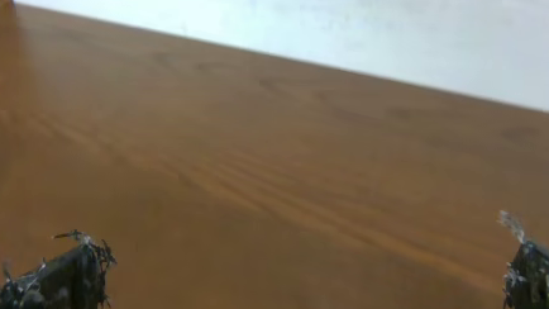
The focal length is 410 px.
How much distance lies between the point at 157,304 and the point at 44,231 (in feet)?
0.421

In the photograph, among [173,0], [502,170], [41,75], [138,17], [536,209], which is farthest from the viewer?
[138,17]

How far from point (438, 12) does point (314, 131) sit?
24.5 cm

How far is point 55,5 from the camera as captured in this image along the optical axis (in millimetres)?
888

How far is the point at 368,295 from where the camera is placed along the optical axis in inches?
11.56

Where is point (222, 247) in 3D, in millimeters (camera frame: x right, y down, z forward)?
(-41, 73, 331)

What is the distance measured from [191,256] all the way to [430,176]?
9.65 inches

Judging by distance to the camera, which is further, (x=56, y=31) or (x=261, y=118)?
(x=56, y=31)

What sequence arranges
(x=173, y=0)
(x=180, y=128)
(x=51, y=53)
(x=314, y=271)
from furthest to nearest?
(x=173, y=0), (x=51, y=53), (x=180, y=128), (x=314, y=271)

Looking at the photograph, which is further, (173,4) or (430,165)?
(173,4)

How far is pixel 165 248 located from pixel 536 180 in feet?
1.198

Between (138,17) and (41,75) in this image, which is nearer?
(41,75)

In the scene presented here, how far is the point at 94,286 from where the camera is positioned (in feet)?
0.316

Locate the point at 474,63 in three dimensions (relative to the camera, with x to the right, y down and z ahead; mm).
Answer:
(277, -125, 544)

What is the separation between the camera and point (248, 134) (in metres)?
0.475

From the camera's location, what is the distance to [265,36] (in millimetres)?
679

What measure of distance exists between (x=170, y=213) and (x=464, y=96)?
43.4 centimetres

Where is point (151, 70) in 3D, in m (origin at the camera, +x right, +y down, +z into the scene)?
(-0.187, -0.129, 0.628)

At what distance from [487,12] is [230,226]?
1.392ft

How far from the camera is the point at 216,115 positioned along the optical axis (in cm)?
50.9

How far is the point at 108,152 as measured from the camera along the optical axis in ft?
1.441

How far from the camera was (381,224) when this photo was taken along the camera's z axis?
1.156ft

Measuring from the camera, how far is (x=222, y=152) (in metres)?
0.444
